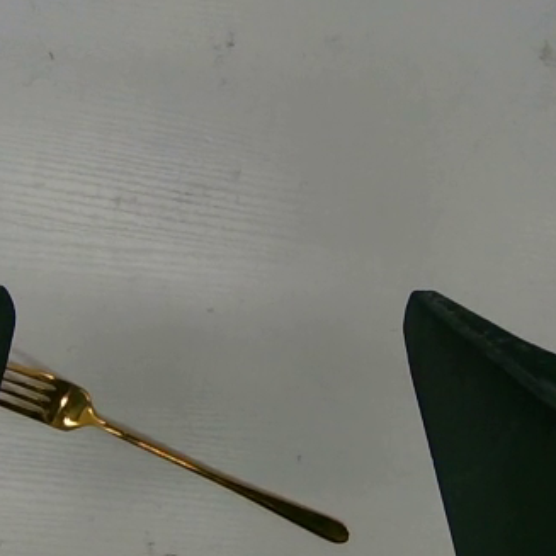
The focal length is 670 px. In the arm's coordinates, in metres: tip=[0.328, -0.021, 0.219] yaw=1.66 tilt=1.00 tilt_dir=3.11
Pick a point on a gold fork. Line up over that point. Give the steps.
Gold fork: at (41, 395)
Going straight down, the gripper lands at: (153, 298)
Gap right in the picture ≈ -0.056 m
Gap up in the picture ≈ -0.049 m
Picture right, in the arm's axes = (cos(yaw), sin(yaw)) = (cos(1.66), sin(1.66)) = (-0.089, 0.996)
Picture up, in the arm's axes = (-sin(yaw), cos(yaw)) = (-0.996, -0.089)
Move = gap right * picture right + gap up * picture up = -0.056 * (-0.089, 0.996) + (-0.049) * (-0.996, -0.089) = (0.054, -0.051) m
Goal = tip + move = (0.328, -0.021) + (0.054, -0.051) = (0.382, -0.072) m
Length of the move = sqrt(0.054^2 + (-0.051)^2) = 0.074 m
Lined up already (within 0.02 m)? 0.074 >= 0.02, so no
